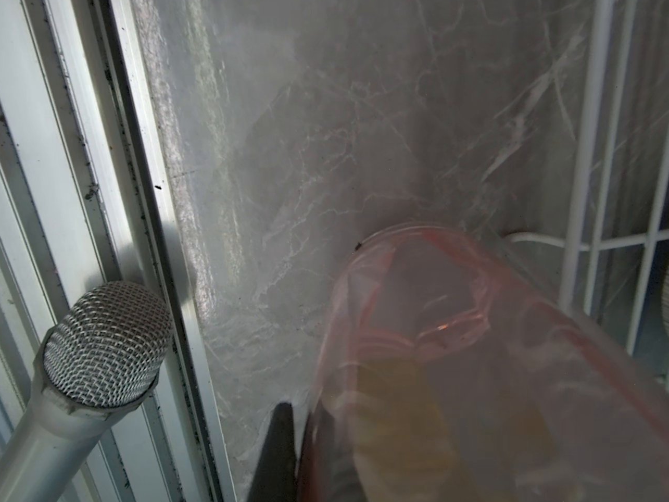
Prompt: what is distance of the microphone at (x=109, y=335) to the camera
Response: Maybe 13.3 cm.

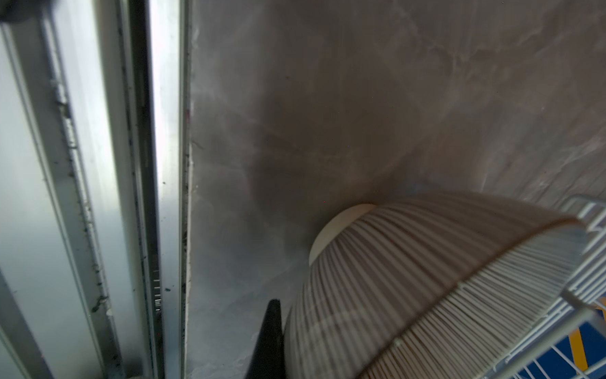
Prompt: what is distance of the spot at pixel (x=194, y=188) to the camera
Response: Maybe 8.6 cm.

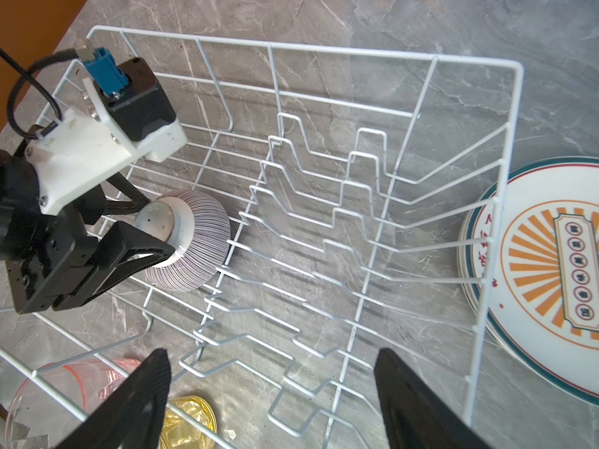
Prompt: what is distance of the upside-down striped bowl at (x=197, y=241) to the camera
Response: Maybe 25.3 cm.

